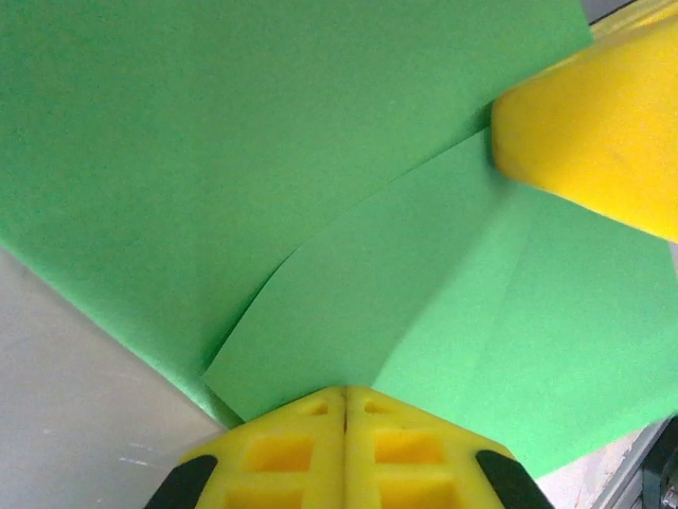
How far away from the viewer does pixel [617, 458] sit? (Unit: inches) 8.3 inches
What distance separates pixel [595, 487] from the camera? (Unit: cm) 20.5 centimeters
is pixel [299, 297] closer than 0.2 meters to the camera yes
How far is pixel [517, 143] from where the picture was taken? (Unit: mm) 70 millimeters
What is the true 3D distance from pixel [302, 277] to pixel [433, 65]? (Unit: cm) 4.7 centimeters
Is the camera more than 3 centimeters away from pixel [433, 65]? yes
